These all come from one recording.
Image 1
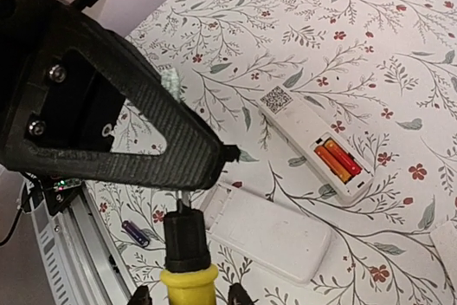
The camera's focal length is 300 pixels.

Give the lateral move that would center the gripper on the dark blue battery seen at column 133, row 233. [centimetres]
Looks like 5.8 centimetres left.
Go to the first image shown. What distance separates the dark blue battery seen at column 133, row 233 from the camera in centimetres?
Around 31.8 centimetres.
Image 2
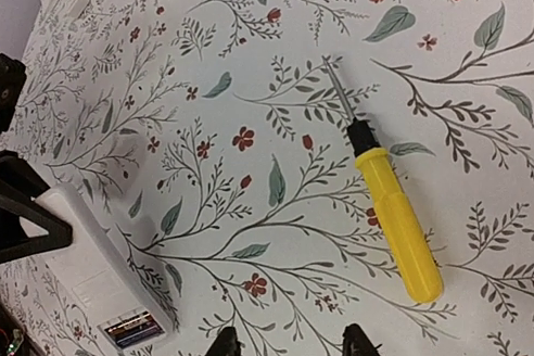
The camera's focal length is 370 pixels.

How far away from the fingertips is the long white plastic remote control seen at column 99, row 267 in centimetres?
I estimate 17.6 centimetres.
